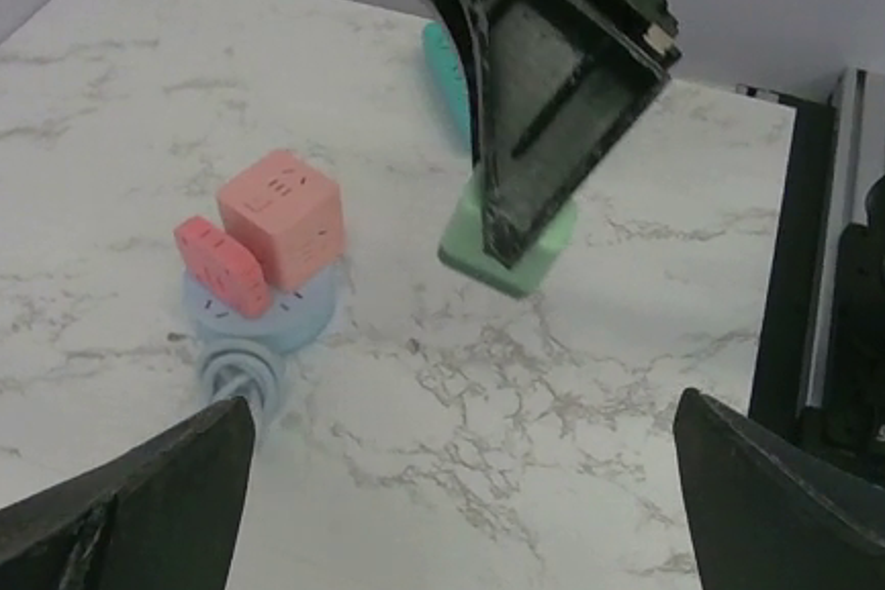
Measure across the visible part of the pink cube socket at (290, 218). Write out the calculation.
Real size ≈ 8.1 cm
Edge pixels: (249, 167), (327, 264)
Size in the image = √((327 − 249)² + (264 − 167)²) = 124 px
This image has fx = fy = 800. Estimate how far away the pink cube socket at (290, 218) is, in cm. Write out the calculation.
Depth = focal length × real size ÷ size in the image = 800 × 8.1 ÷ 124 = 52.3 cm
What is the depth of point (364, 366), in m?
0.543
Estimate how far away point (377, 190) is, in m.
0.636
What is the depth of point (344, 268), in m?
0.591
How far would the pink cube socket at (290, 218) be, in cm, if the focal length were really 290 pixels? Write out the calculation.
Depth = focal length × real size ÷ size in the image = 290 × 8.1 ÷ 124 = 18.9 cm
